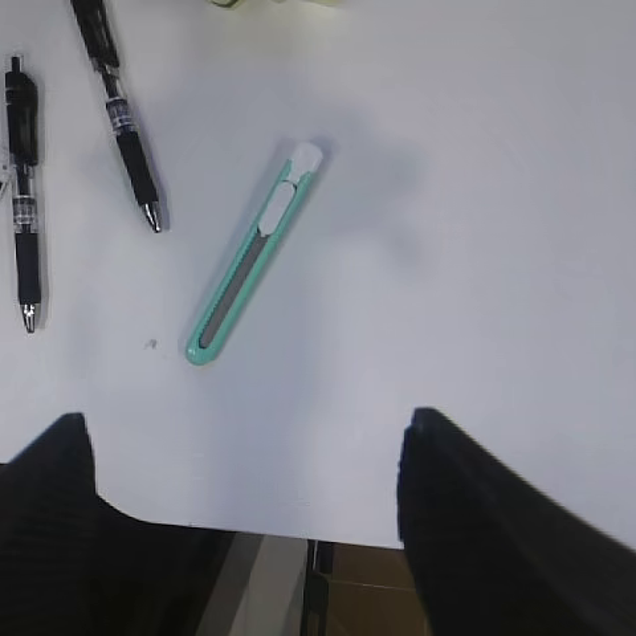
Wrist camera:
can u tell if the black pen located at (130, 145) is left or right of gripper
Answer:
Left.
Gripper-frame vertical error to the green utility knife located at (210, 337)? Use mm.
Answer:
88 millimeters down.
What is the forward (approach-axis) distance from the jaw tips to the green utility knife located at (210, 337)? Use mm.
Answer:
200 millimeters.
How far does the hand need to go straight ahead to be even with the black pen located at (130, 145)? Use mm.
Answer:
243 millimeters.
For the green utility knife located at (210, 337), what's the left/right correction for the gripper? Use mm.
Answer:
14 millimeters to the left.
